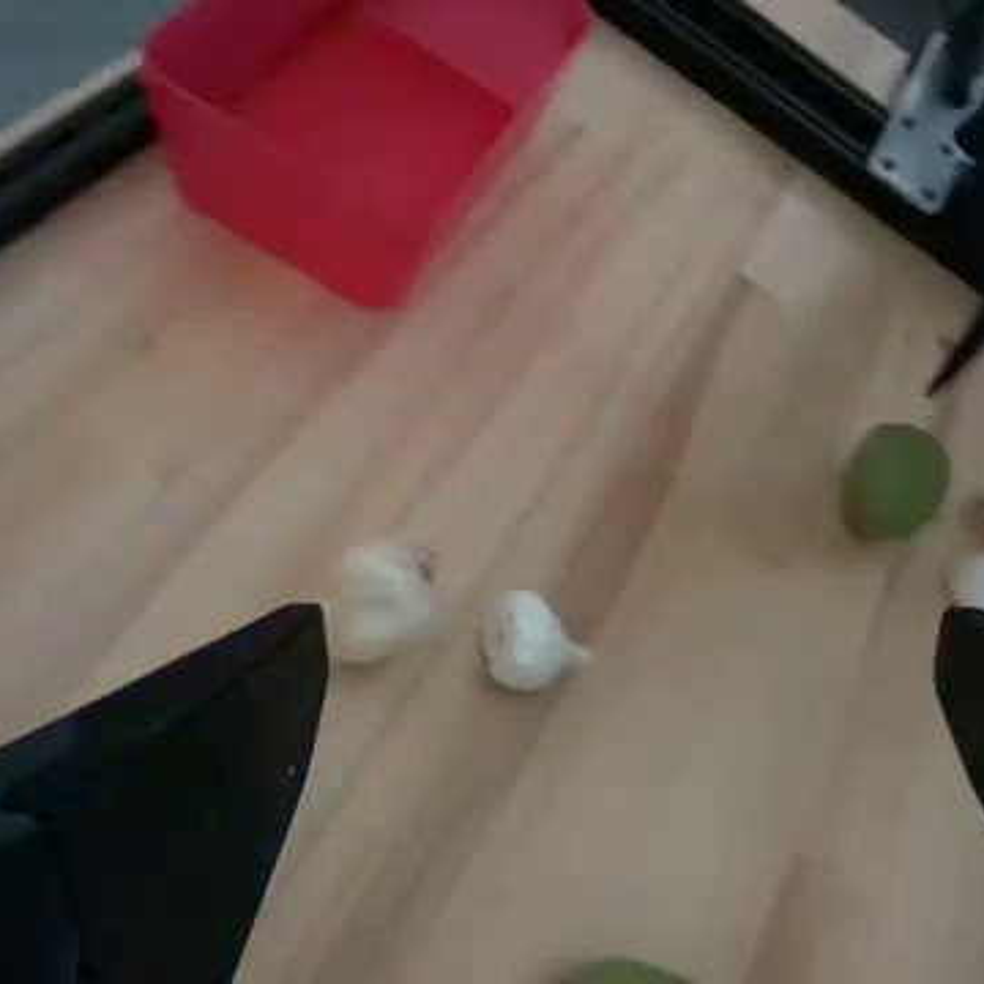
For the garlic bulb seen at column 534, row 654 to get to the green fruit seen at column 897, row 468, it must be dragged across the image to the right.
Considering only the image's vertical axis, the way the green fruit seen at column 897, row 468 lies from the garlic bulb seen at column 534, row 654 is up.
